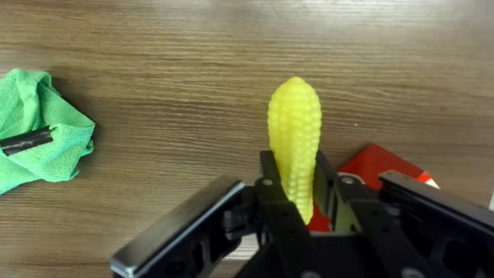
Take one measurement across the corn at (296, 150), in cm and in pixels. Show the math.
Real span ≈ 2.5 cm
Endpoints: (270, 149), (317, 151)
Span in the image = √((317 − 270)² + (151 − 149)²) = 47 px
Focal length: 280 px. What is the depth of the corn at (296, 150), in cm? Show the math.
Distance = focal length × real span ÷ span in the image = 280 × 2.5 ÷ 47 = 14.9 cm
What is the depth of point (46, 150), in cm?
24.3
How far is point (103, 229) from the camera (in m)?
0.312
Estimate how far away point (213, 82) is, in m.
0.267
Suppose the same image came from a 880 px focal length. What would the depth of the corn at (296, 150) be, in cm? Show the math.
Distance = focal length × real span ÷ span in the image = 880 × 2.5 ÷ 47 = 46.8 cm
